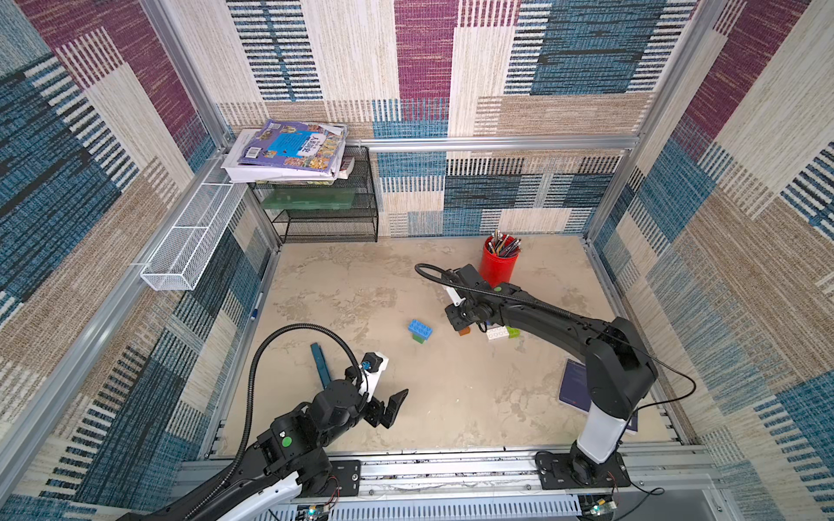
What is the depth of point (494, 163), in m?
1.05
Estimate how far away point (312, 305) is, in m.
1.05
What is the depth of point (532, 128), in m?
0.95
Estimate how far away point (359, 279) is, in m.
1.13
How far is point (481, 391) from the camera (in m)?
0.87
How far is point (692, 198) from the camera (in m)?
0.80
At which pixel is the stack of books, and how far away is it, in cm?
(279, 152), 80.6 cm
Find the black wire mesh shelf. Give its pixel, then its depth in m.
(342, 209), 0.961 m
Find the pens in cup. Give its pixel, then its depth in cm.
(504, 245), 103.9 cm
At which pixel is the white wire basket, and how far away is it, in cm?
(180, 260), 72.0 cm
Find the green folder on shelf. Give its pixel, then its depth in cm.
(270, 198), 100.4 cm
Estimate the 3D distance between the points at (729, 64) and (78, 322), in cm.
134.0
